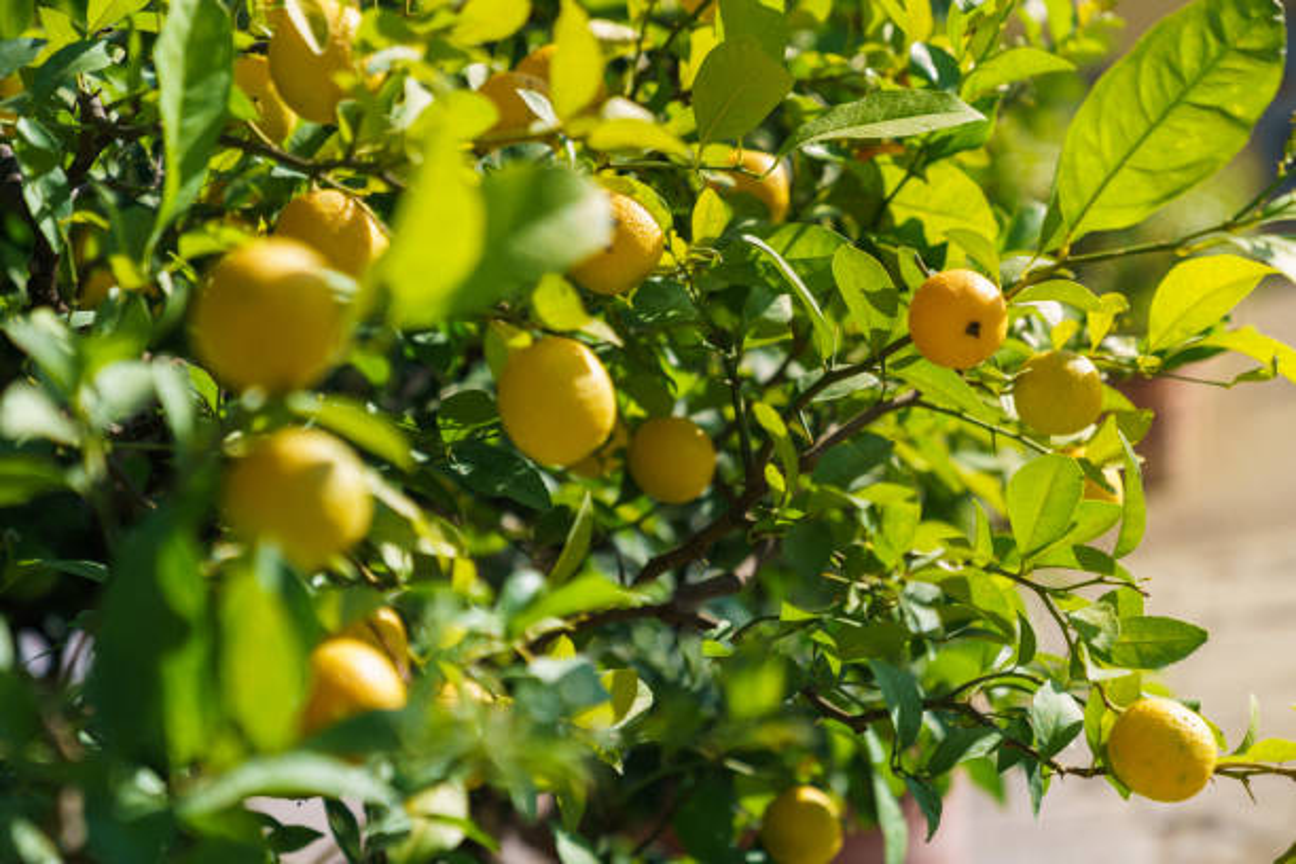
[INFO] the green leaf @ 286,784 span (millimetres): 76
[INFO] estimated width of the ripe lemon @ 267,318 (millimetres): 60
